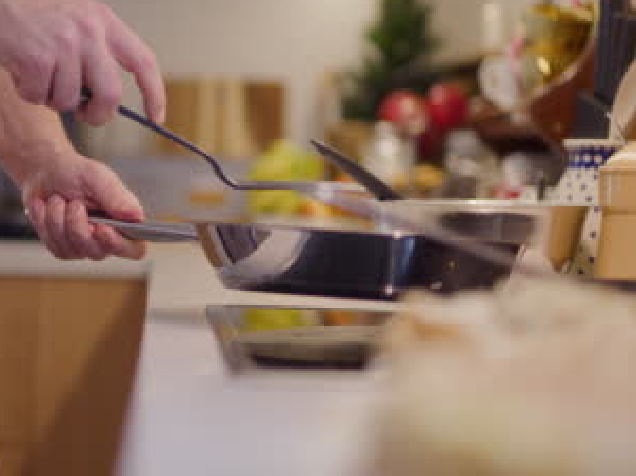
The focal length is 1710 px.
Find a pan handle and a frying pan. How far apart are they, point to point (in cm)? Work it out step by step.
Pan handle: pixel (150, 230), depth ≈ 158.6 cm
Frying pan: pixel (327, 258), depth ≈ 145.5 cm
Offset in the image plane ≈ 15.2 cm
Depth offset = 158.6 − 145.5 = 13.1 cm
Distance = √(offset in the image plane² + depth offset²) = √(15.2² + 13.1²) = 20.1 cm
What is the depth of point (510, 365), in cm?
93.7
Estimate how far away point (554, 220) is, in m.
1.65
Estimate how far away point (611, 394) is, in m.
0.94
